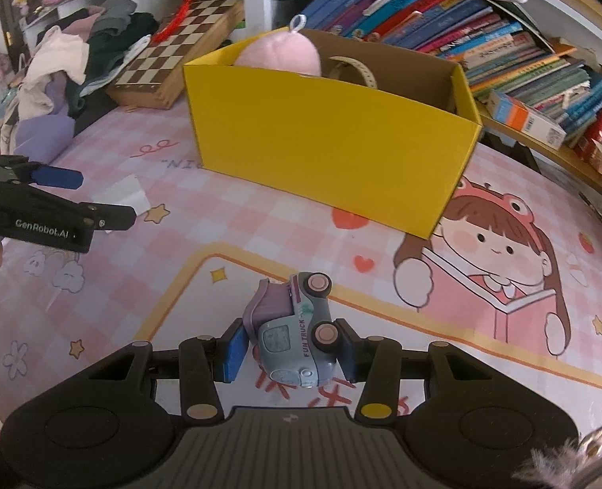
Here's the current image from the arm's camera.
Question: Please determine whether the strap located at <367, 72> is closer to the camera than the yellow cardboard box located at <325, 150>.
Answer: No.

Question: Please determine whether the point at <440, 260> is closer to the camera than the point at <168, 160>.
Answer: Yes.

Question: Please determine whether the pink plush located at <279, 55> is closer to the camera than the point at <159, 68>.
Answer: Yes.

